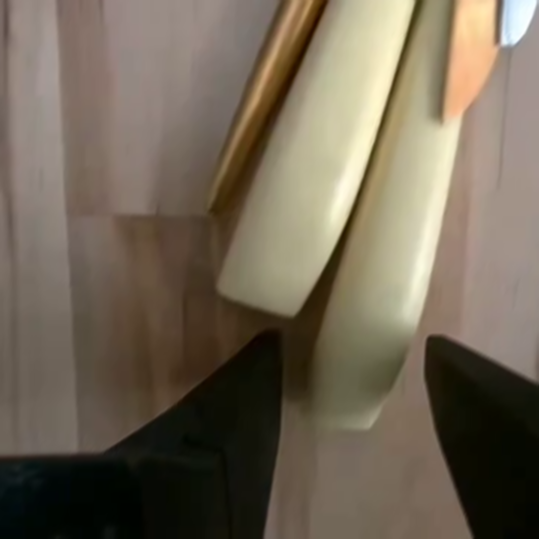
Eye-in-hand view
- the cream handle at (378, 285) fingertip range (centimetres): 2.1
